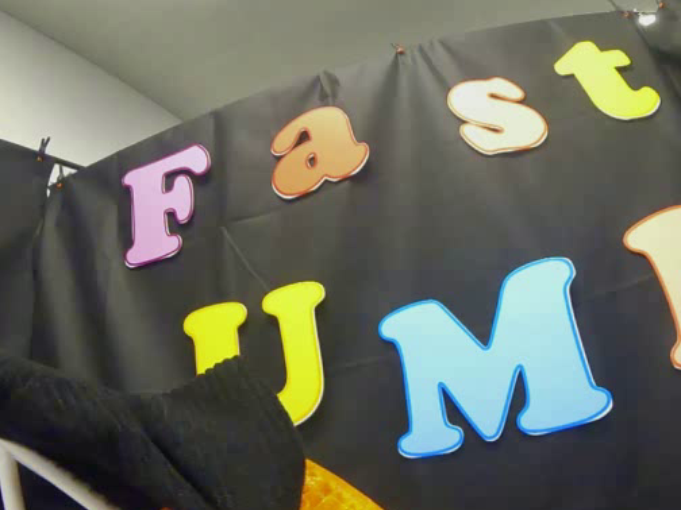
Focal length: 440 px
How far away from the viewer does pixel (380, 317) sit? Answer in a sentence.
Relative to the camera, pixel (380, 317) sits at a depth of 730 millimeters.

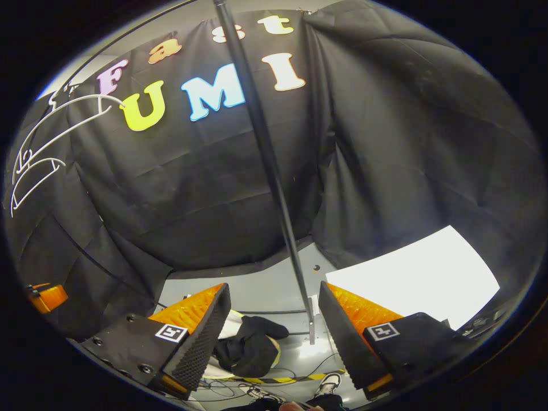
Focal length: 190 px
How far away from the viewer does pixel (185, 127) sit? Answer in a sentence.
Relative to the camera, pixel (185, 127) sits at a depth of 789 millimeters.

